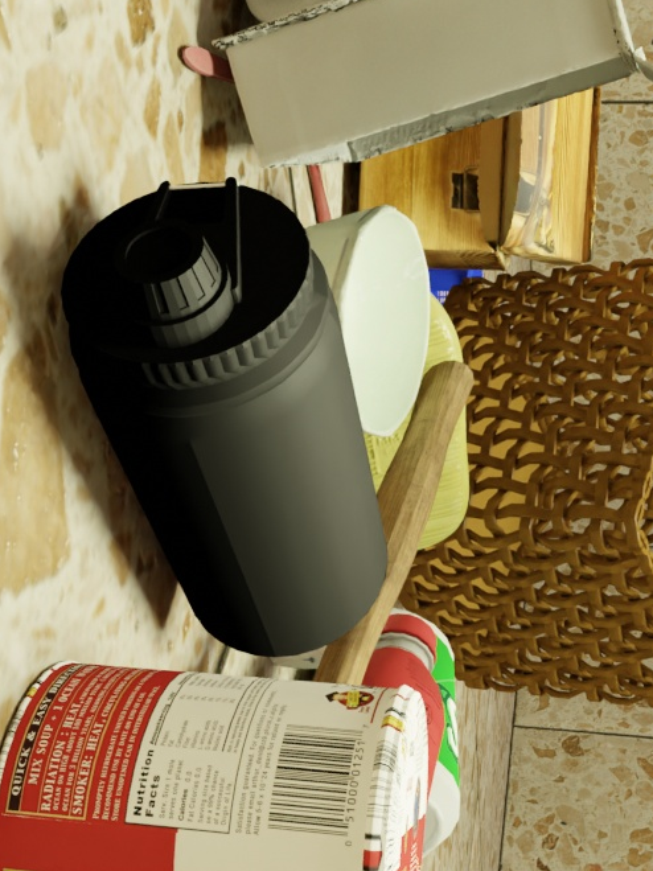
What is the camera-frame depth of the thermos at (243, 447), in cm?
42.8
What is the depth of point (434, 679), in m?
0.67
